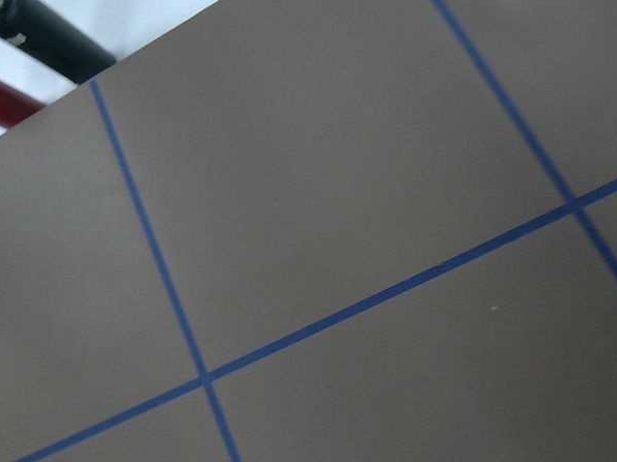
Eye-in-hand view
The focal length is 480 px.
In this image, the depth of the point at 53,280 is roughly 551 millimeters.
The depth of the point at 111,150 minus the depth of the point at 524,349 comes out to 142 millimeters.
The point at 564,250 lies at a distance from the point at 599,386 of about 115 millimeters.
Taking depth into account, the point at 487,15 and the point at 111,150 are 420 millimeters apart.
The real-world distance between the point at 53,280 and the point at 585,343 is approximately 543 millimeters.
Measured from the camera, the point at 564,250 is 409 millimeters away.
Relative to the camera, the point at 599,386 sits at a depth of 390 millimeters.
Relative to the camera, the point at 487,15 sits at a depth of 455 millimeters.
